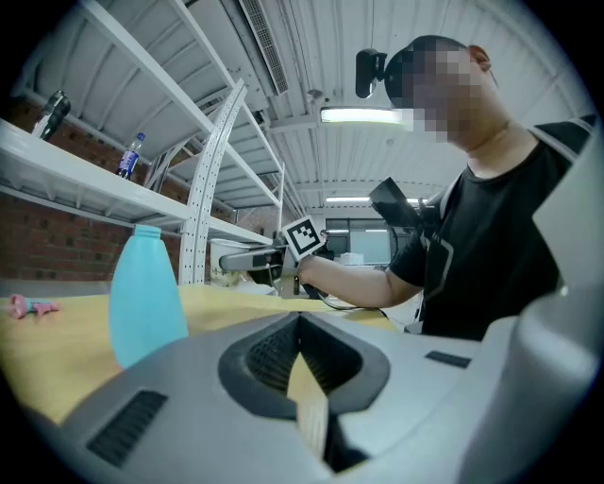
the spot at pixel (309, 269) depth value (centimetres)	29.1
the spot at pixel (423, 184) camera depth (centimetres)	298.7
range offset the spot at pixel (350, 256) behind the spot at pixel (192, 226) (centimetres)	237.1
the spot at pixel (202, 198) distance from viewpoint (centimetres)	51.6
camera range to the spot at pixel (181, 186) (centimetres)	91.6
